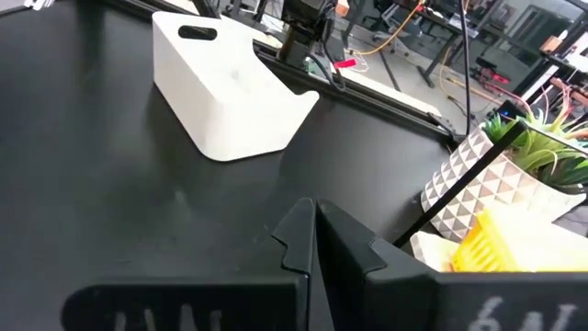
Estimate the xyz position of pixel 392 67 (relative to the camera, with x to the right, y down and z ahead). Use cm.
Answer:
(116.6, -114.5, 351.3)

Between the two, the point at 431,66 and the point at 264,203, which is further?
the point at 431,66

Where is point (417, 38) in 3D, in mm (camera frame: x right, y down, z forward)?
(1567, -1603, 3768)

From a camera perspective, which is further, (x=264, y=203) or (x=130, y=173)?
(x=264, y=203)

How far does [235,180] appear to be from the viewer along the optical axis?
1.037 ft

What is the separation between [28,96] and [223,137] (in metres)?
0.195

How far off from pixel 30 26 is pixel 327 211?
0.482 meters

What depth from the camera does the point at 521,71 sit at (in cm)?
383.9

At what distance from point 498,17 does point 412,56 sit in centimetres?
110.2

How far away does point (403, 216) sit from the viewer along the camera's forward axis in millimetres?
382

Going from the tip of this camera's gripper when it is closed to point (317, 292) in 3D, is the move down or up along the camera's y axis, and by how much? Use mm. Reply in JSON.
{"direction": "down", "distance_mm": 90}

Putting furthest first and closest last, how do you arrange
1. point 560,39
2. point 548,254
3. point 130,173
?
point 560,39 → point 130,173 → point 548,254

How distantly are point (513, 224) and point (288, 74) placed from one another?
41.1 centimetres

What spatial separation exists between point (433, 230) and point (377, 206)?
0.274 feet

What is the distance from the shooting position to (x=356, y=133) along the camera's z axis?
492 mm

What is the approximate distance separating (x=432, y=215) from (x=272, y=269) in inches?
10.20

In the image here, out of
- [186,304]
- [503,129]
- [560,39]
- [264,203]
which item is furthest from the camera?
[560,39]

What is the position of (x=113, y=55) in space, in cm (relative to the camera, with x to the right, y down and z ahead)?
(-24.0, -14.6, 39.8)

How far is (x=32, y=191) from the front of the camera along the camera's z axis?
0.227m

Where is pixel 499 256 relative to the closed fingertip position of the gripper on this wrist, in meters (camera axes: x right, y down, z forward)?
(0.143, 0.049, 0.112)

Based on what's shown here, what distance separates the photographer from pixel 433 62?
150.65 inches

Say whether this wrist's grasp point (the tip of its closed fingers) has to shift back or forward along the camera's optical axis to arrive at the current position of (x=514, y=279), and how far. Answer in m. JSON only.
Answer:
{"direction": "back", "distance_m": 0.071}

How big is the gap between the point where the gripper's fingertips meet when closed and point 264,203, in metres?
0.204

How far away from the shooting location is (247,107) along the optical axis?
0.954 ft

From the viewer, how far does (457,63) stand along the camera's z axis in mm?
3990

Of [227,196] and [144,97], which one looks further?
[144,97]

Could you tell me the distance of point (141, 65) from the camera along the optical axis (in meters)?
0.404
